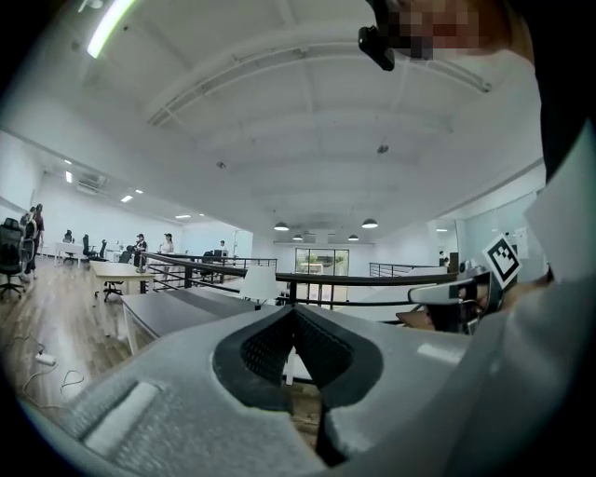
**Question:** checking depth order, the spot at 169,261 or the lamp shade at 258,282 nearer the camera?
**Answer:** The lamp shade at 258,282

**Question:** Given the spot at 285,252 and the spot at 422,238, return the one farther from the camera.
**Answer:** The spot at 285,252

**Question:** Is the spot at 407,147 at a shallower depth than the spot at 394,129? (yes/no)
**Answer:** No

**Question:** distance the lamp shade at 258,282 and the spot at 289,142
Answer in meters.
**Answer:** 3.18m

